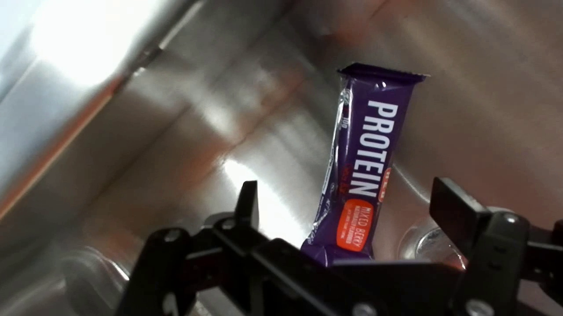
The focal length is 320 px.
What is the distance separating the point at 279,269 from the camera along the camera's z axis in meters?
0.086

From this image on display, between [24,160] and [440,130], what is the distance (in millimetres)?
205

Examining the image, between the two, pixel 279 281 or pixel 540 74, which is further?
pixel 540 74

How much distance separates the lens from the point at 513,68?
185 millimetres

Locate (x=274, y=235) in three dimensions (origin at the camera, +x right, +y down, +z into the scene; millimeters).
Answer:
(-7, 53, 225)

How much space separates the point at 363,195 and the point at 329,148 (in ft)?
0.126

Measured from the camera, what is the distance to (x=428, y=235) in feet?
0.688

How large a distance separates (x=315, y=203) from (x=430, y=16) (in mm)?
134

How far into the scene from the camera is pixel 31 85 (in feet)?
0.347

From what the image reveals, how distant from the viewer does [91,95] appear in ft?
0.345

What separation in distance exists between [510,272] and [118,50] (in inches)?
5.12

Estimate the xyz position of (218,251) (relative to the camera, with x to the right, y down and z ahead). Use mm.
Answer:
(-23, 32, 113)

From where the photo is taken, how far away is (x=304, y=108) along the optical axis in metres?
0.208

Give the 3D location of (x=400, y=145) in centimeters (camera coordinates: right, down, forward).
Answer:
(7.3, -0.9, 20.4)

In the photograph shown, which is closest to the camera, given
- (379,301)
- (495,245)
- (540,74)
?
(379,301)

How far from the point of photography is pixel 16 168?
0.366 feet

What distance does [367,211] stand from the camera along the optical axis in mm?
194

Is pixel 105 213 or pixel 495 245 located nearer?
pixel 495 245

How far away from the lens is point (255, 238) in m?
0.108

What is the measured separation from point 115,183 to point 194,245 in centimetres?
12.3

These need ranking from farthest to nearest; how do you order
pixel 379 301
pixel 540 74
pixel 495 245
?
pixel 540 74
pixel 495 245
pixel 379 301

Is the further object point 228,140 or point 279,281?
point 228,140

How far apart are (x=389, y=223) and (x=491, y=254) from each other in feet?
0.403
